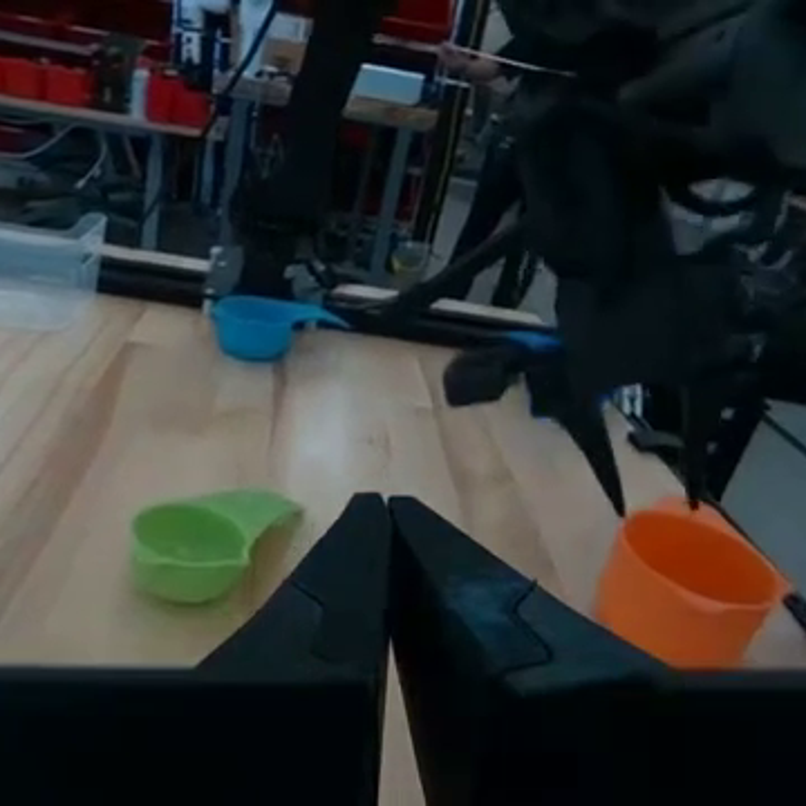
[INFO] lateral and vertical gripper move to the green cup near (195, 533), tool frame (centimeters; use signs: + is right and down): -8.3, 13.7
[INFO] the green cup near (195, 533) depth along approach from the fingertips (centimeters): 24.2
